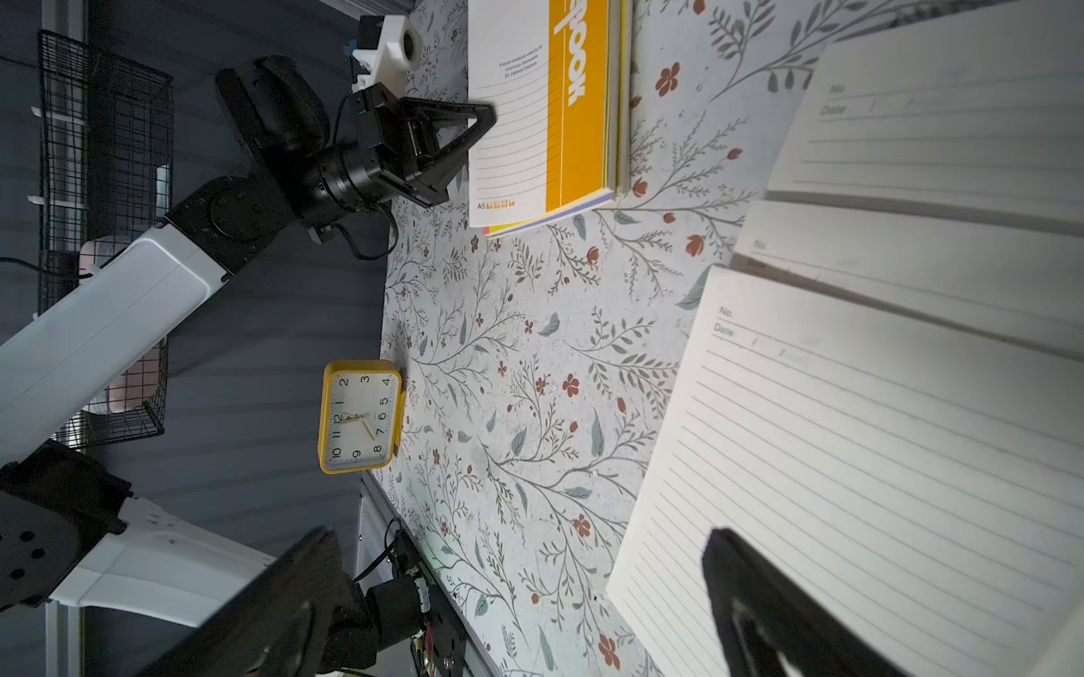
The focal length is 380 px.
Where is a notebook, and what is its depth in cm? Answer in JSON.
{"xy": [547, 52], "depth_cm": 28.6}
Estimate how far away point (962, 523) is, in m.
0.138
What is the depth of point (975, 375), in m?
0.137
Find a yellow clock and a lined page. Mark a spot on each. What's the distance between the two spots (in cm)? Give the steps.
Yellow clock: pixel (363, 405), depth ≈ 53.7 cm
Lined page: pixel (875, 438), depth ≈ 15.7 cm
Difference in the image plane ≈ 37.9 cm
Depth difference = 53.7 - 15.7 = 38.0 cm
Total distance = √(difference in the image plane² + depth difference²) = √(37.9² + 38.0²) = 53.7 cm
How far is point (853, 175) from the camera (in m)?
0.165
